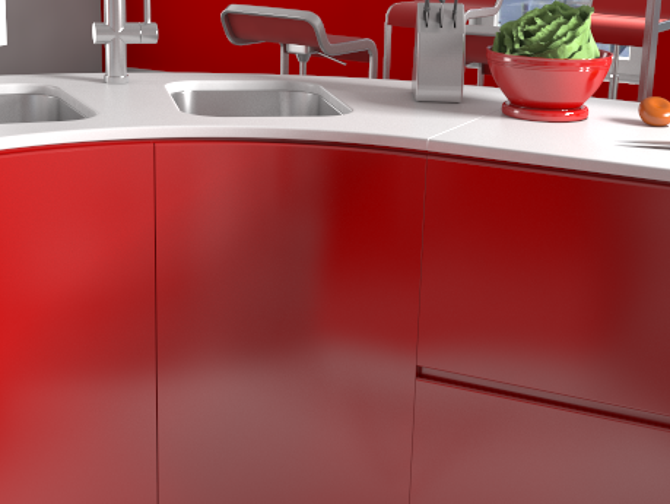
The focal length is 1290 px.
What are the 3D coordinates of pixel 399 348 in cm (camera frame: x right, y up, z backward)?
(11, -17, -223)

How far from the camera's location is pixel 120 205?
7.08ft

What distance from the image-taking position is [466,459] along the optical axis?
222cm

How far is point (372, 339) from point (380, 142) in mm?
347

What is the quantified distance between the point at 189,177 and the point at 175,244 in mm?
119

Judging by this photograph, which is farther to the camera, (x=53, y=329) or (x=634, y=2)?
(x=634, y=2)

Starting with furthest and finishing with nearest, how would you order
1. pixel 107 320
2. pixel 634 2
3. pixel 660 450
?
pixel 634 2 > pixel 107 320 > pixel 660 450

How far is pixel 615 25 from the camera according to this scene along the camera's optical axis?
5558 mm

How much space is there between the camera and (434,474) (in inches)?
88.9

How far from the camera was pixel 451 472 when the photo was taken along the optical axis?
2.24 metres

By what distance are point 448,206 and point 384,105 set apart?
0.36 metres

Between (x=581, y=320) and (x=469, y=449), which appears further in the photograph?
(x=469, y=449)

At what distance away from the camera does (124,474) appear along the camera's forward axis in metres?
2.29

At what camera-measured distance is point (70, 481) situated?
2.25m

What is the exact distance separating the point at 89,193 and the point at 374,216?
47cm

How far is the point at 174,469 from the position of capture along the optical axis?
2325 millimetres

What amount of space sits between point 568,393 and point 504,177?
370 mm

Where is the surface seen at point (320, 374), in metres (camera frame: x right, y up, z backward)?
(-0.03, -0.22, -2.29)

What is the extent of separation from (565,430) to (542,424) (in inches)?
1.6

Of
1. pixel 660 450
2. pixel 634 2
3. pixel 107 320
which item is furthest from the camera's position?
pixel 634 2

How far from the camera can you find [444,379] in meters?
2.22

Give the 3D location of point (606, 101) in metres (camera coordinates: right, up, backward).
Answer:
(0.54, 0.30, -2.55)

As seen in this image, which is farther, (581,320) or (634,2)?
(634,2)
